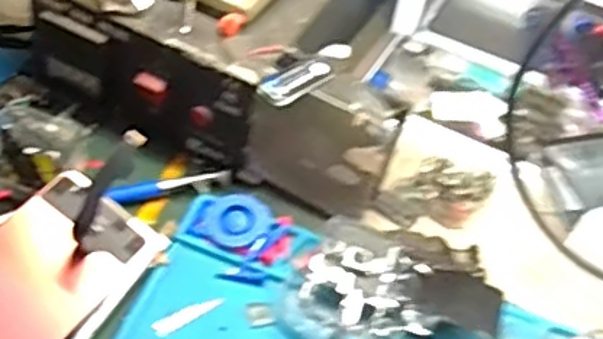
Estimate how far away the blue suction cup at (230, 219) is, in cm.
47.6
